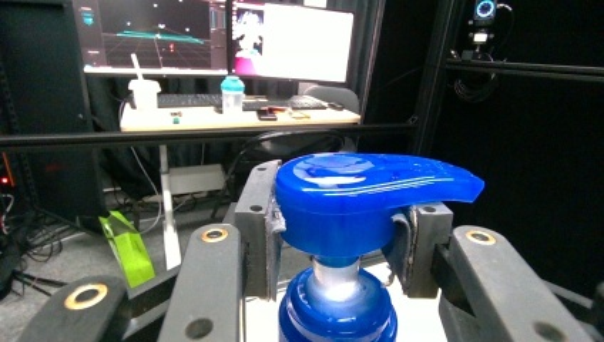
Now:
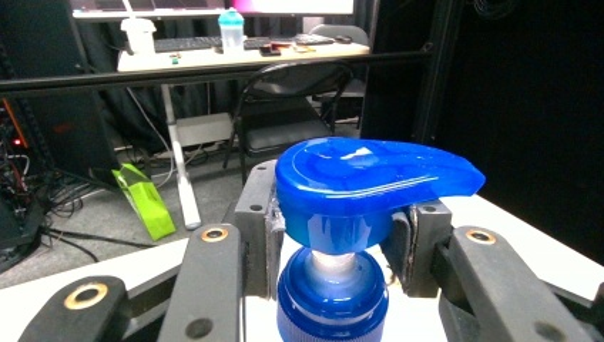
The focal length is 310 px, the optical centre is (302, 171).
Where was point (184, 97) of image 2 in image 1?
[179, 145]
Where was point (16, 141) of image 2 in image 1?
[3, 180]
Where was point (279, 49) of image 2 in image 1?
[276, 112]
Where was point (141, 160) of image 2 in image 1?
[129, 203]
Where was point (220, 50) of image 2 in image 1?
[219, 110]
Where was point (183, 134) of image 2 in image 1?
[174, 183]
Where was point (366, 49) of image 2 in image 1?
[357, 117]
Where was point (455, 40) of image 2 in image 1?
[438, 117]
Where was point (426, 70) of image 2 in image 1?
[411, 141]
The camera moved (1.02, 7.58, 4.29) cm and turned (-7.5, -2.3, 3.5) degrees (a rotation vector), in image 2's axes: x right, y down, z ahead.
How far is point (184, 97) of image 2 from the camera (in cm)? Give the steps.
Same point in image 1: (179, 145)
Lens distortion: small
Corrected for the turn = (179, 145) rotated by (7.5, 2.3, -3.5) degrees = (189, 111)
Disparity in y = 111 - 97 = 14 px
Pixels from centre = 111 - 171 = -60 px
Depth = (focal length · move down - pixels from centre · move ahead) / disparity = (310 · 7.58 - (-60) · 4.29) / 14 = (2349.8 - (-257.4)) / 14 = 2607.2 / 14 = 186.2 cm
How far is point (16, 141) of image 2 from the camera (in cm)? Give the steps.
Same point in image 1: (3, 180)
Lens distortion: small
Corrected for the turn = (3, 180) rotated by (7.5, 2.3, -3.5) degrees = (26, 157)
Disparity in y = 157 - 141 = 16 px
Pixels from centre = 157 - 171 = -14 px
Depth = (focal length · move down - pixels from centre · move ahead) / disparity = (310 · 7.58 - (-14) · 4.29) / 16 = (2349.8 - (-60.06)) / 16 = 2409.86 / 16 = 150.6 cm
